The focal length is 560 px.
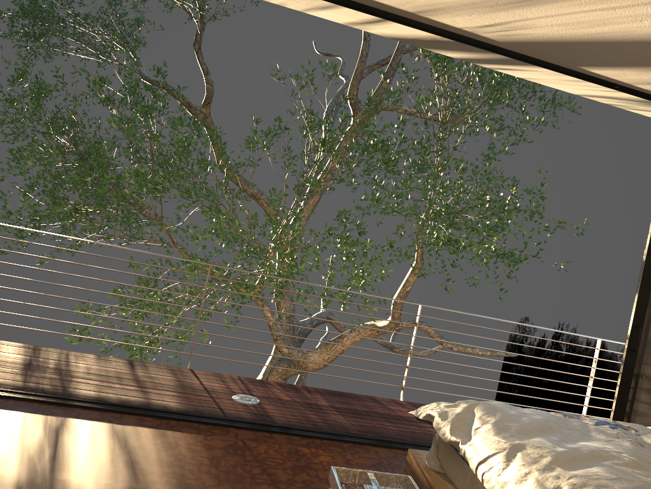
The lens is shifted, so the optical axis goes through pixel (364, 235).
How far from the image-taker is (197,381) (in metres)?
3.79

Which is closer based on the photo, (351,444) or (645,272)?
(351,444)

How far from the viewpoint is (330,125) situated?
1383 cm

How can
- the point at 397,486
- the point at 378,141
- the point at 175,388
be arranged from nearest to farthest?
the point at 397,486 < the point at 175,388 < the point at 378,141

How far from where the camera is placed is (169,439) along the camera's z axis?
280 cm

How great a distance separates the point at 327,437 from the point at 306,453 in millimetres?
286

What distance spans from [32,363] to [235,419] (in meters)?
1.35

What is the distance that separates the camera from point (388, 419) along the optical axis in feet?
12.7

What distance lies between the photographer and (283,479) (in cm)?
263

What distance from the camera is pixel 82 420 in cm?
281

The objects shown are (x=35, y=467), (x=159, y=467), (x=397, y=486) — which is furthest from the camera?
(x=159, y=467)

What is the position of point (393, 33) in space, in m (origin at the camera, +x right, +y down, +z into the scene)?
(0.19, -1.37, 3.82)

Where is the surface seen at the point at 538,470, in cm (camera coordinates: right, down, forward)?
(57, 77, 184)

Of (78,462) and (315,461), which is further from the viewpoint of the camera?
(315,461)

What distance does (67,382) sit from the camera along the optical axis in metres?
3.25

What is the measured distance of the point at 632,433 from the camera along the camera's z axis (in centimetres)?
248

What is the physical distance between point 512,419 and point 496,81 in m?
6.48

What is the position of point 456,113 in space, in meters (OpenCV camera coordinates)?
(1.22, -1.62, 7.45)

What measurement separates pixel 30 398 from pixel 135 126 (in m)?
6.74

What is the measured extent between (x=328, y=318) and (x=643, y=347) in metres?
10.2

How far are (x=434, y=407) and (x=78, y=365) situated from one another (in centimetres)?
240

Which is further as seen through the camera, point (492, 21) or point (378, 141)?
point (378, 141)

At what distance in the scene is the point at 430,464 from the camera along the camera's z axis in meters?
2.43
